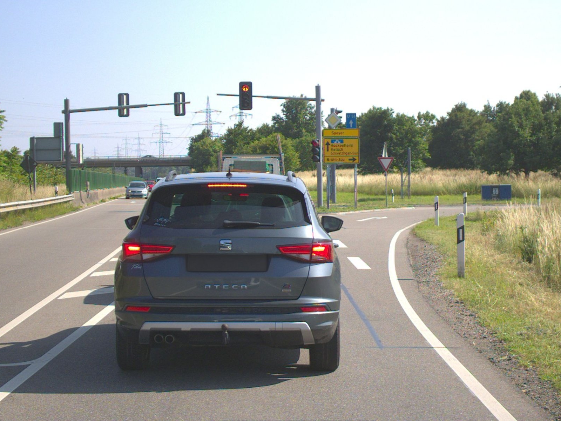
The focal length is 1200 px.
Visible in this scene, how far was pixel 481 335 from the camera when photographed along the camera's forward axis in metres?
12.6

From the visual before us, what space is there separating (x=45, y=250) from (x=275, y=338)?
17.9 metres

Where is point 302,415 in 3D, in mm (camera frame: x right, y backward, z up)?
(144, -8005, -1356)

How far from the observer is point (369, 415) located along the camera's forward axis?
802 centimetres

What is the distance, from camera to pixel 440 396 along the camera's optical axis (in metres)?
8.71

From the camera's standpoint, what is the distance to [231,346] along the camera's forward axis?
887 cm

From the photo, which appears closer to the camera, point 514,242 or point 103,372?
point 103,372

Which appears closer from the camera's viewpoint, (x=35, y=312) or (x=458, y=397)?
(x=458, y=397)

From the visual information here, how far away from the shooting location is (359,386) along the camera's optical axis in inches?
360

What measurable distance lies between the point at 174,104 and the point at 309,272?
2445 inches

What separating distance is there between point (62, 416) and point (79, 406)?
0.44 meters

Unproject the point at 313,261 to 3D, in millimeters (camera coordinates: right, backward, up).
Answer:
(254, -9067, -381)

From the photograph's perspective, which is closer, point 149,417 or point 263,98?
point 149,417

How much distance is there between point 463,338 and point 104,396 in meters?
4.50

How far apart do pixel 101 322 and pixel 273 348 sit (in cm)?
443

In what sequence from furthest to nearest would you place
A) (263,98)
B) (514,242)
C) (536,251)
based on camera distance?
(263,98) → (514,242) → (536,251)

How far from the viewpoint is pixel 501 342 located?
39.0 feet

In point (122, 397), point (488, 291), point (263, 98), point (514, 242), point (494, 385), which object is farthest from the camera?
point (263, 98)

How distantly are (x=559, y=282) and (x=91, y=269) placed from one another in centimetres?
787

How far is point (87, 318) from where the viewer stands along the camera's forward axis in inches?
527

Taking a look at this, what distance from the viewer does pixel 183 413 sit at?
822 centimetres

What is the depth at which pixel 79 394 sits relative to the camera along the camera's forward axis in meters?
8.71

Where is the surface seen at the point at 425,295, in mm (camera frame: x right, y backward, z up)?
(2028, -16787, -1176)
